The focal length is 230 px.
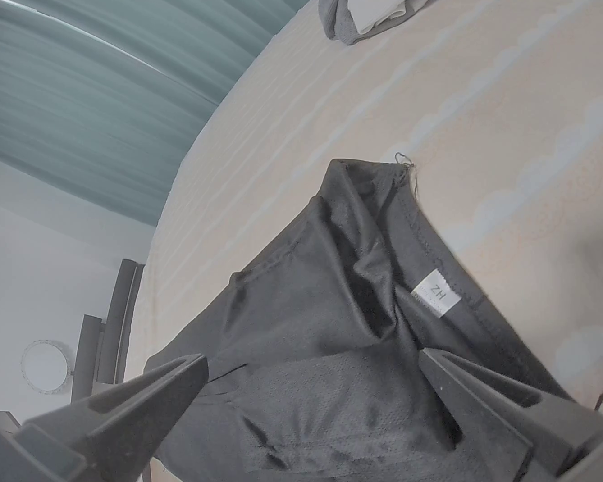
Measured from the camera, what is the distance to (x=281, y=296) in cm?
18.3

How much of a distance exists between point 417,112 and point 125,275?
8.476 ft

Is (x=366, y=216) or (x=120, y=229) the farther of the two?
(x=120, y=229)

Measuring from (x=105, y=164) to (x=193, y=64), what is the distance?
1224 millimetres

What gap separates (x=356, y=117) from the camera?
0.665 feet

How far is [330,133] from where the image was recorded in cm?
22.5

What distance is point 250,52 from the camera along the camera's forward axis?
44.34 inches

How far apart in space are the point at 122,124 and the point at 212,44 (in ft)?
2.957

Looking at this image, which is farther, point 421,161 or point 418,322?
point 421,161

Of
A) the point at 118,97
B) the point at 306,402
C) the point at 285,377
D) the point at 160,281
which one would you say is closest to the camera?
the point at 306,402

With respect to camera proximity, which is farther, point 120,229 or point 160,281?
point 120,229

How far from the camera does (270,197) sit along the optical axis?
270 millimetres

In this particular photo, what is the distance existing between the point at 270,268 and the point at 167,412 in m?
0.155

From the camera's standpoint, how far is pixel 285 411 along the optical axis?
135mm

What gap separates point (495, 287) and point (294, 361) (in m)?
0.132

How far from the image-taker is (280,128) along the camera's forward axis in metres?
0.328

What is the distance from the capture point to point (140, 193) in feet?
6.467

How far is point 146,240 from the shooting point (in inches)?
90.37

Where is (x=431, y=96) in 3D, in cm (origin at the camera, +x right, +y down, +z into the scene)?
(9.9, -11.0, 14.5)

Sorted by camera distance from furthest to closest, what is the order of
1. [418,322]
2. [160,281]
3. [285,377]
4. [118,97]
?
[118,97]
[160,281]
[285,377]
[418,322]

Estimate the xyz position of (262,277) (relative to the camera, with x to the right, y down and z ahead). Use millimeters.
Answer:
(-36, 34, 214)

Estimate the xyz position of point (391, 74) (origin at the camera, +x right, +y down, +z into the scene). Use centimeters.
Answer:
(8.6, -16.0, 18.5)

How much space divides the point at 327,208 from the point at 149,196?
242.2cm
